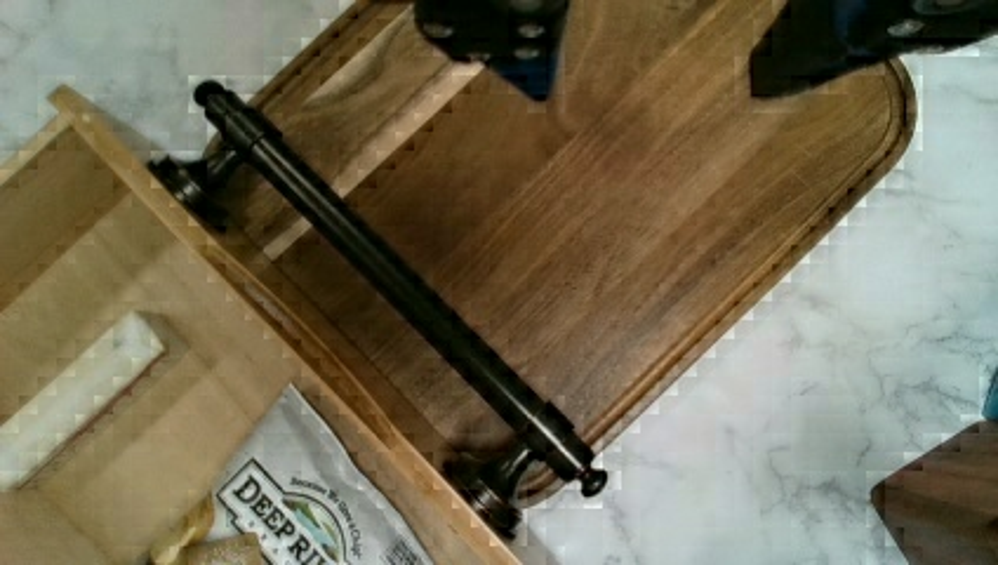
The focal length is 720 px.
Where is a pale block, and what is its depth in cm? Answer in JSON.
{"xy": [78, 389], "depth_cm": 39.4}
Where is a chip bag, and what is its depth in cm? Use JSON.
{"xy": [307, 504], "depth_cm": 39.5}
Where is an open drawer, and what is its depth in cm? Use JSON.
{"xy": [173, 408], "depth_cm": 43.0}
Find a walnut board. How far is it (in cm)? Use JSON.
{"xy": [624, 222], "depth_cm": 45.3}
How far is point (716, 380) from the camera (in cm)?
44.4
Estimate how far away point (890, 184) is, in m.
0.453
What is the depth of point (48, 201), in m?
0.404
